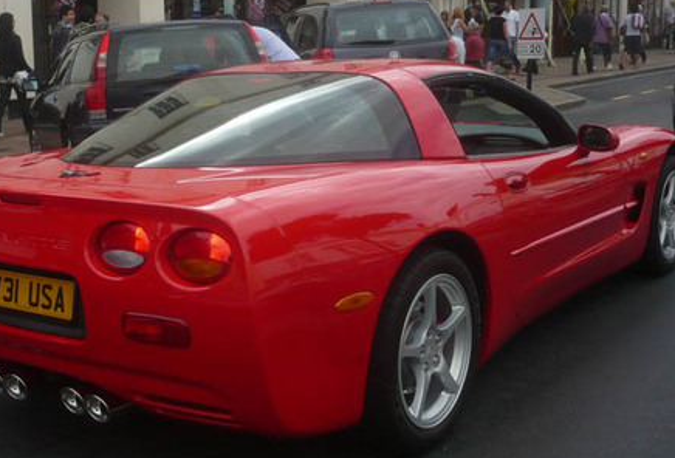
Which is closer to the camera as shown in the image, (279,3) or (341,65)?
(341,65)

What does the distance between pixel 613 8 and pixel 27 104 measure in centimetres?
2942

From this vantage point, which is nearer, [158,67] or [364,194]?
[364,194]

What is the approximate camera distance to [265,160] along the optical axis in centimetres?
352

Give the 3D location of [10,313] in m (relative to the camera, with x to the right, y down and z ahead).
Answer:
(-1.06, 0.27, 3.28)

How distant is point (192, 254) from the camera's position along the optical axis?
2.90m

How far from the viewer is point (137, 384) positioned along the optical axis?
3.03m

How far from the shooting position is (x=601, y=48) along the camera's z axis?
2756cm

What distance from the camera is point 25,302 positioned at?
10.6 ft

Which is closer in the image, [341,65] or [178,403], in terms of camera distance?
[178,403]

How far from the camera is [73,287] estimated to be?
309 cm

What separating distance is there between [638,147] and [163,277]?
3.23 meters

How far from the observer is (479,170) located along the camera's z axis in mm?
3922

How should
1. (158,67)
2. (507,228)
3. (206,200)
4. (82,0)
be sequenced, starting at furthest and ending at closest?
1. (82,0)
2. (158,67)
3. (507,228)
4. (206,200)

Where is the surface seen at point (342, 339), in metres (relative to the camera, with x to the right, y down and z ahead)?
(0.02, 0.33, 3.10)

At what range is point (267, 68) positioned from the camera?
444 cm

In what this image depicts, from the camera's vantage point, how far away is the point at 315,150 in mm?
3597

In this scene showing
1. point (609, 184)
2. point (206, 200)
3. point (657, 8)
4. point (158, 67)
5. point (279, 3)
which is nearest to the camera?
point (206, 200)

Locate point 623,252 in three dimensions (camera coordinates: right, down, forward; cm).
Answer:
(142, 12, 521)

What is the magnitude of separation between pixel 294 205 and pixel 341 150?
615 mm

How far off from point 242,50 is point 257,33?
3.46 feet

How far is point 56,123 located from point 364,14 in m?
5.69

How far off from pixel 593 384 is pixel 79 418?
204cm
